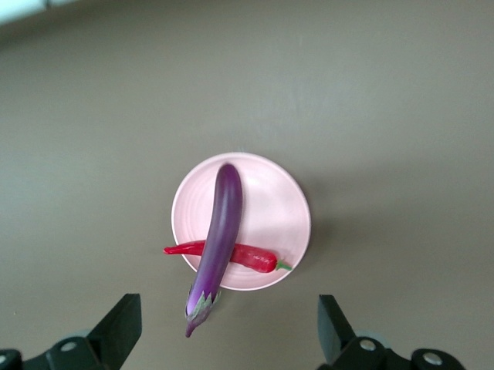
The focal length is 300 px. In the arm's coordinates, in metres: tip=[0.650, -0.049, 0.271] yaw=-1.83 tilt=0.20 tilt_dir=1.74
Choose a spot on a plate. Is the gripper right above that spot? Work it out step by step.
Plate: pixel (270, 209)
Where the gripper would land: (276, 198)
Gap right in the image ≈ -0.008 m
Gap up in the image ≈ -0.016 m
Image right, in the arm's axes = (cos(yaw), sin(yaw)) = (cos(-1.83), sin(-1.83)) = (-0.256, -0.967)
Image up, in the arm's axes = (-sin(yaw), cos(yaw)) = (0.967, -0.256)
Move = gap right × image right + gap up × image up = -0.008 × (-0.256, -0.967) + (-0.016) × (0.967, -0.256) = (-0.013, 0.012) m
Goal = tip + move = (0.650, -0.049) + (-0.013, 0.012) = (0.637, -0.037) m
Distance to move = √((-0.013)² + 0.012²) = 0.018 m
Lined up (within 0.02 m)? 0.018 < 0.02, so yes
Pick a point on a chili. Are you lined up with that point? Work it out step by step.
Chili: pixel (255, 257)
Where the gripper would land: (276, 198)
Gap right in the image ≈ -0.030 m
Gap up in the image ≈ -0.086 m
Image right, in the arm's axes = (cos(yaw), sin(yaw)) = (cos(-1.83), sin(-1.83)) = (-0.256, -0.967)
Image up, in the arm's axes = (-sin(yaw), cos(yaw)) = (0.967, -0.256)
Move = gap right × image right + gap up × image up = -0.030 × (-0.256, -0.967) + (-0.086) × (0.967, -0.256) = (-0.075, 0.051) m
Goal = tip + move = (0.650, -0.049) + (-0.075, 0.051) = (0.575, 0.002) m
Distance to move = √((-0.075)² + 0.051²) = 0.091 m
Lined up (within 0.02 m)? 0.091 ≥ 0.02, so no
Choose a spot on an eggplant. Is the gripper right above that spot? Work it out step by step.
Eggplant: pixel (220, 232)
Where the gripper would land: (276, 198)
Gap right in the image ≈ -0.080 m
Gap up in the image ≈ -0.047 m
Image right, in the arm's axes = (cos(yaw), sin(yaw)) = (cos(-1.83), sin(-1.83)) = (-0.256, -0.967)
Image up, in the arm's axes = (-sin(yaw), cos(yaw)) = (0.967, -0.256)
Move = gap right × image right + gap up × image up = -0.080 × (-0.256, -0.967) + (-0.047) × (0.967, -0.256) = (-0.025, 0.089) m
Goal = tip + move = (0.650, -0.049) + (-0.025, 0.089) = (0.625, 0.040) m
Distance to move = √((-0.025)² + 0.089²) = 0.092 m
Lined up (within 0.02 m)? 0.092 ≥ 0.02, so no
